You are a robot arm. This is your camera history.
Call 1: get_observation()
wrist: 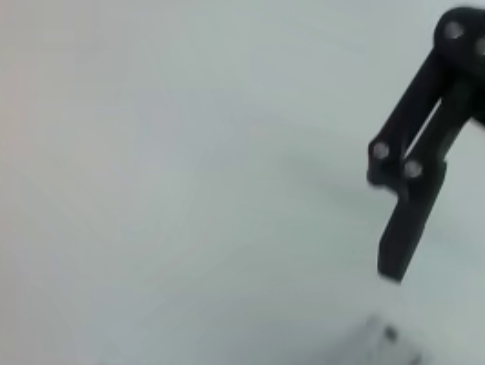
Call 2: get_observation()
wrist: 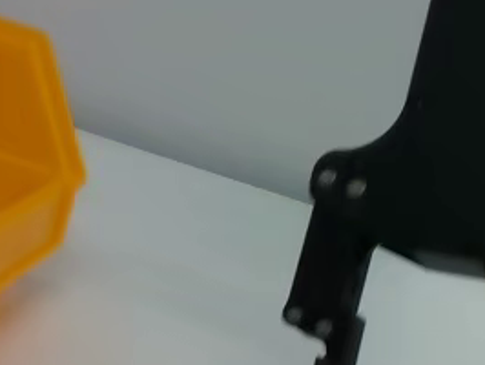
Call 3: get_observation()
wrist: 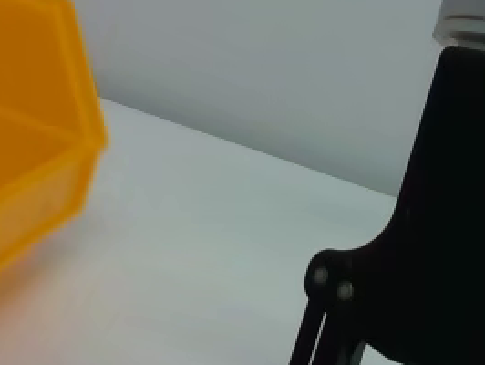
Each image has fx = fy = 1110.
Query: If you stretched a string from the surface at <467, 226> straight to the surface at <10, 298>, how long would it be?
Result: Roughly 9.8 inches
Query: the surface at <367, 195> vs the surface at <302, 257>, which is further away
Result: The surface at <367, 195>
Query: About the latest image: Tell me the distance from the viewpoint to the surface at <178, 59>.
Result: Roughly 34.0 inches
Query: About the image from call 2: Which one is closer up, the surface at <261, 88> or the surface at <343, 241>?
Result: The surface at <343, 241>
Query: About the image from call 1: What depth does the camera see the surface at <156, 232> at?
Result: Roughly 17.4 inches
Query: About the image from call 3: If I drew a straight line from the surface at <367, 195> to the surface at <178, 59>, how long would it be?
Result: Roughly 7.3 inches
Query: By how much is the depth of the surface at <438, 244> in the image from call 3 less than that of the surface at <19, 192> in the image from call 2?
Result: 8.5 inches
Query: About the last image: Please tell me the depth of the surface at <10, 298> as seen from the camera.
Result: Roughly 19.2 inches
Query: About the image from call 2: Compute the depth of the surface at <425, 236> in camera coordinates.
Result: Roughly 12.9 inches
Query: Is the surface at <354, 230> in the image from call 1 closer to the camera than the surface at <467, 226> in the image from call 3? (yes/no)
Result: No
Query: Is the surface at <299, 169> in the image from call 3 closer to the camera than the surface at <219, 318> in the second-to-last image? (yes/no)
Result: No
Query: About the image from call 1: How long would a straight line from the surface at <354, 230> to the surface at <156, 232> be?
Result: Roughly 3.8 inches
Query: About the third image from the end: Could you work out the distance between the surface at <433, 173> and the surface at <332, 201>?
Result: Roughly 6.9 inches
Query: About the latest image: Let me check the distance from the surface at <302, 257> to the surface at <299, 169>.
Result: Roughly 7.5 inches
